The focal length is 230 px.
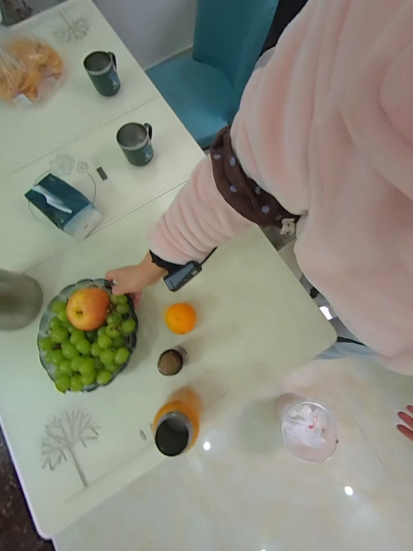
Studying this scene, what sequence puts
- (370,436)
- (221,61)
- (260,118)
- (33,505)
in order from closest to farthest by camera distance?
(260,118), (33,505), (221,61), (370,436)

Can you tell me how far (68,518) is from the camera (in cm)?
45.3

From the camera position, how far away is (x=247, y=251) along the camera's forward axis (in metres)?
0.60

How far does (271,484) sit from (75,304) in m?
1.49

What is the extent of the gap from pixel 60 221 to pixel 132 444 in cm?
52.4

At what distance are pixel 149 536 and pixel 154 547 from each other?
4.8 cm

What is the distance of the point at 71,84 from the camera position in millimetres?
733

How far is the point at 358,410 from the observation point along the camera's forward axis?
3.982ft

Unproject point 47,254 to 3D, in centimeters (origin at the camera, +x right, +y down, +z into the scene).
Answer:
(-41.0, -5.3, 58.3)

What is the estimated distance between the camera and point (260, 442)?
37.67 inches

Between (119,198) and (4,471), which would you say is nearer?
(119,198)

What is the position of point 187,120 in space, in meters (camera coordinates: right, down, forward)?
(-0.075, -0.608, 0.891)

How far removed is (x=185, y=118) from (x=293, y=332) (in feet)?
2.87

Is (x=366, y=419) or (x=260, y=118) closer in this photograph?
(x=260, y=118)

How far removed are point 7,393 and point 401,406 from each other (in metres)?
1.66

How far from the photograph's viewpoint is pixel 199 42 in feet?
3.18

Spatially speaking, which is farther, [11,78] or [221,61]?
[221,61]

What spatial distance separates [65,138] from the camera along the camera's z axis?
69.5 cm

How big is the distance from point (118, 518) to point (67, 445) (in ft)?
3.44

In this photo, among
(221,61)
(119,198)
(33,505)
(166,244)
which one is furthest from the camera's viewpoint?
(221,61)

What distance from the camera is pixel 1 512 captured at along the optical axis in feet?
3.40

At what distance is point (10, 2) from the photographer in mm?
971

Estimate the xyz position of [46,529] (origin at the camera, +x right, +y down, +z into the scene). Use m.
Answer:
(-0.311, 0.491, 0.440)
